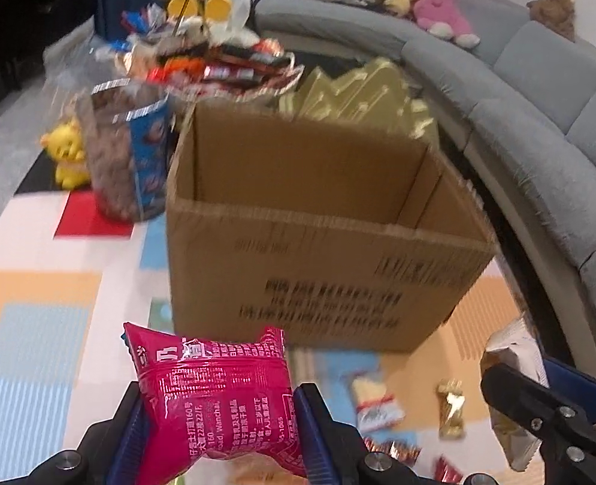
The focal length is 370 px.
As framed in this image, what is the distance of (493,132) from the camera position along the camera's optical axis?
1080 millimetres

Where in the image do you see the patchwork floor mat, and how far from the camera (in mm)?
(17,333), 264 mm

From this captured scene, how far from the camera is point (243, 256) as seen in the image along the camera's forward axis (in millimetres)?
227

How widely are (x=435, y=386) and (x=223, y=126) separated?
0.315 m

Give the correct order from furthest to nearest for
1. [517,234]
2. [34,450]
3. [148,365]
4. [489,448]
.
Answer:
1. [517,234]
2. [489,448]
3. [34,450]
4. [148,365]

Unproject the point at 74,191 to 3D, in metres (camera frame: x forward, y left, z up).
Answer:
(0.409, 0.281, 0.075)

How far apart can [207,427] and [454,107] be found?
60.96 inches

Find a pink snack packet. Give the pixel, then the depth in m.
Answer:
(221, 406), 0.089 m

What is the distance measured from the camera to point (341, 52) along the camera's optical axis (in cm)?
172.6

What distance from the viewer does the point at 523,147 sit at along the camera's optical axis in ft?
3.125

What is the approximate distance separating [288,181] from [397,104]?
16.1 cm

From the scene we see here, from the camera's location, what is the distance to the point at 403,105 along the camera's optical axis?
0.393 metres

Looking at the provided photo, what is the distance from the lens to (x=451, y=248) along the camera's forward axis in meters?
0.233

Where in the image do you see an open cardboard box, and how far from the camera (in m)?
(323, 274), 0.244 m

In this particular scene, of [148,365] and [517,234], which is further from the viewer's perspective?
[517,234]

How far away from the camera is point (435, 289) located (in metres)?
0.263

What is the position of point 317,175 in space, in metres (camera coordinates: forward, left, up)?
(0.359, -0.021, 0.065)

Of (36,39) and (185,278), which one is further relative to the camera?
(36,39)

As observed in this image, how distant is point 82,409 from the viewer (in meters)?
0.237

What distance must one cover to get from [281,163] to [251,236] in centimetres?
14.9
